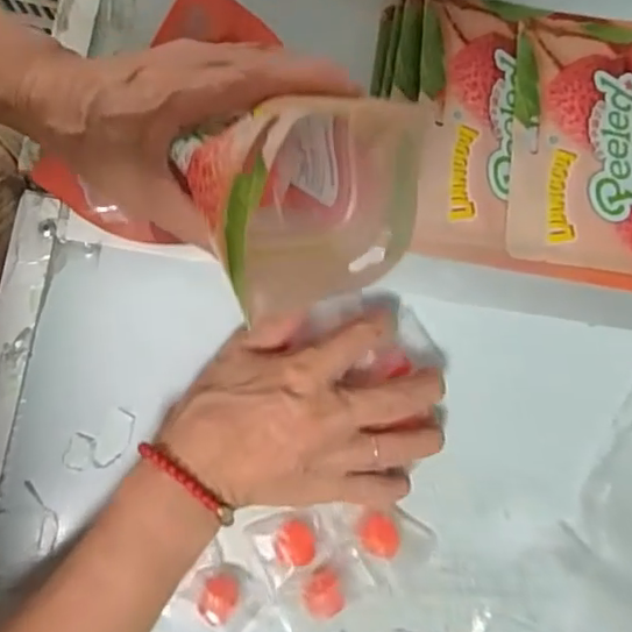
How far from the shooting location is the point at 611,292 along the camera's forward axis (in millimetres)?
414

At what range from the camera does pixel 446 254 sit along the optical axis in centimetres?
39.7

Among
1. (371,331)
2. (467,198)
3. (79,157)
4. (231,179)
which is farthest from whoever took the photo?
(467,198)

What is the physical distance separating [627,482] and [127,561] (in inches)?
10.88

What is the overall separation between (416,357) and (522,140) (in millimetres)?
149

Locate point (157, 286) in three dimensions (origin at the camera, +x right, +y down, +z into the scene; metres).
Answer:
(-0.093, -0.020, 0.383)

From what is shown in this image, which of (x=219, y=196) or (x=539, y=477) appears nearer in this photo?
(x=219, y=196)

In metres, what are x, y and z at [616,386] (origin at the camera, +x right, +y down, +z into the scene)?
(0.170, 0.035, 0.417)

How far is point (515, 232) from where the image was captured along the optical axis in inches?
15.86

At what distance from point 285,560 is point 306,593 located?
0.060 ft

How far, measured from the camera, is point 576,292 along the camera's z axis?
0.411 meters

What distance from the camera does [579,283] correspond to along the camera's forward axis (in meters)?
0.410

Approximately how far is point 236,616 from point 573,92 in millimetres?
356

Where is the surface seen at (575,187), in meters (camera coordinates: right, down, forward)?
(0.153, -0.081, 0.406)

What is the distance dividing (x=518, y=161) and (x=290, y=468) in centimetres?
22.3

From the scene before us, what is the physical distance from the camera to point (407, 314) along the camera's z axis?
0.401 metres

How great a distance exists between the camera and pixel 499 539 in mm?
409

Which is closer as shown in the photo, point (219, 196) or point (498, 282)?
point (219, 196)

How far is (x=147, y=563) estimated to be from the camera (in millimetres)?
322

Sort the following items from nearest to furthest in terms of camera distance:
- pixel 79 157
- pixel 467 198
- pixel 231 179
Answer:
1. pixel 231 179
2. pixel 79 157
3. pixel 467 198

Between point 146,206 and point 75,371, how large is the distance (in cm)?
13.5

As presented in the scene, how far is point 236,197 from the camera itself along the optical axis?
0.224 meters

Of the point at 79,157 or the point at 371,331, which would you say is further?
the point at 371,331
